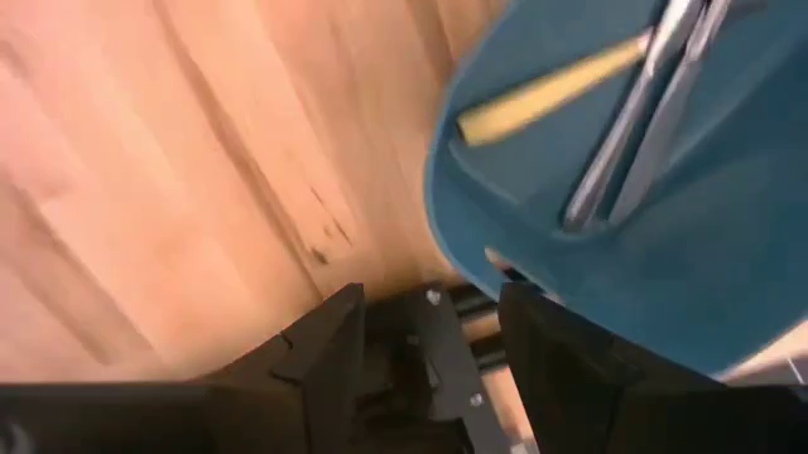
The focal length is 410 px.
Prompt: Let's figure out how wide the cream-handled knife is. Roughly is fine. Use a full sentence.
Response: To fit around the cream-handled knife, the fingers should spread 2 centimeters.

Prompt: Compute the depth of the cream-handled knife in camera coordinates. Roughly is fine. Use a full sentence.
Response: The cream-handled knife has a depth from the camera of 24 centimeters.

Prompt: What does the cream-handled knife measure lengthwise? Roughly is fine. Use a full sentence.
Response: Tip to tip, the cream-handled knife measures about 12 centimeters.

